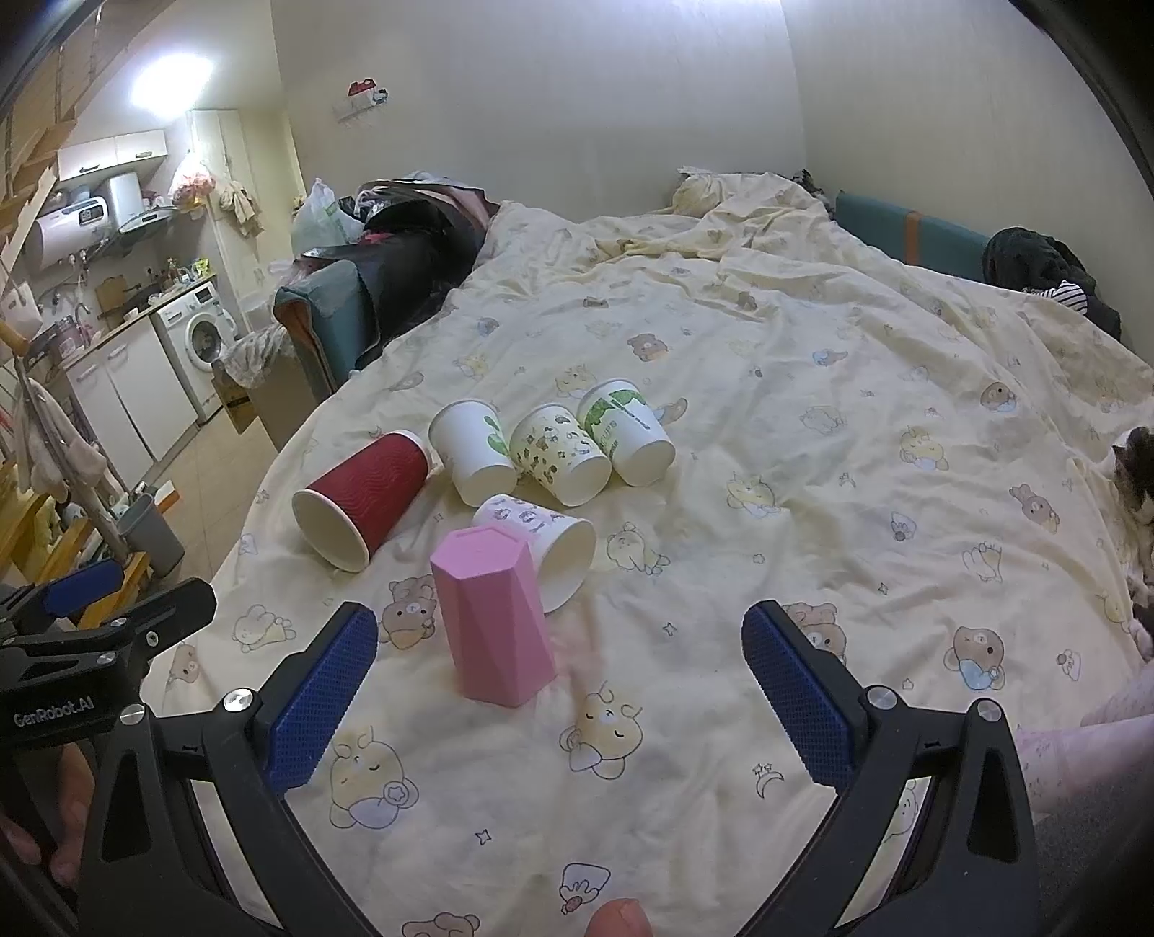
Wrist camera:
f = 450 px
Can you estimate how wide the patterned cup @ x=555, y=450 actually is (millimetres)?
Approx. 56mm
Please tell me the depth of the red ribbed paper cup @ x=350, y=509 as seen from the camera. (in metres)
Approx. 0.321m
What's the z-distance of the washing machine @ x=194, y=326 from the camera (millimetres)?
Approx. 1925mm
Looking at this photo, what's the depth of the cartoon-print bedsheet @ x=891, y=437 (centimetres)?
Approx. 36.1cm
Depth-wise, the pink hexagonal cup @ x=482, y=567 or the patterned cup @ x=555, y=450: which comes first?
The pink hexagonal cup
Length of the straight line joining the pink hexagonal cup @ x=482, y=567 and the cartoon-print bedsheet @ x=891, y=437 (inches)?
Approx. 16.3in
